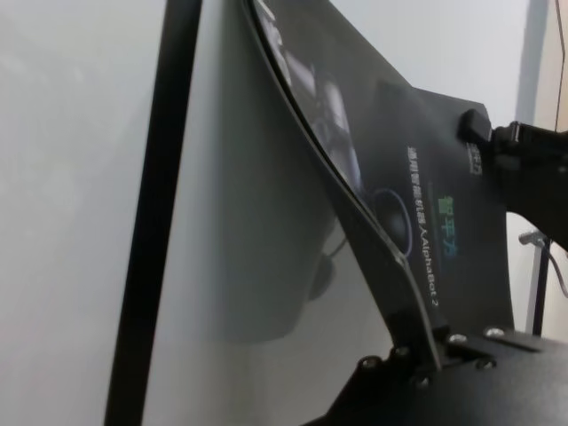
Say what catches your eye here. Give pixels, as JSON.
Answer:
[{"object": "poster", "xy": [400, 160]}]

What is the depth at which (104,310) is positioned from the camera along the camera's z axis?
224mm
